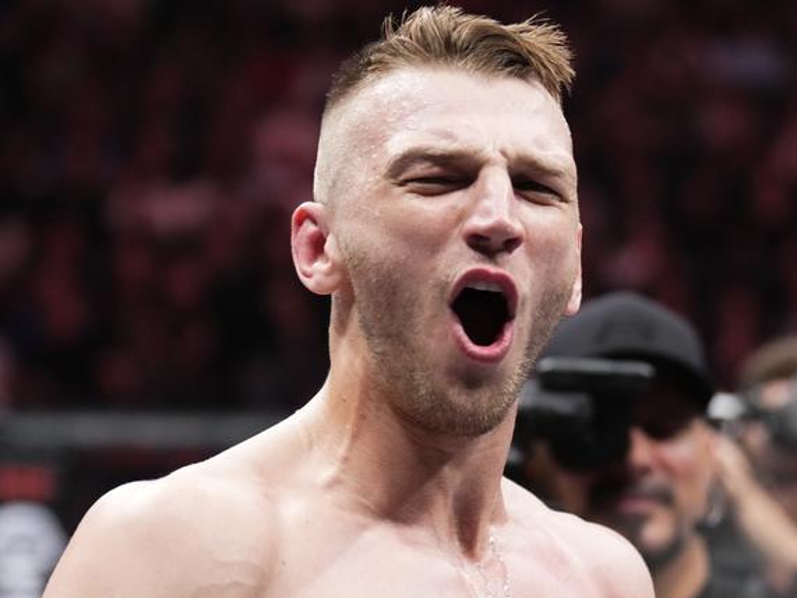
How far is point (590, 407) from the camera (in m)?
5.418
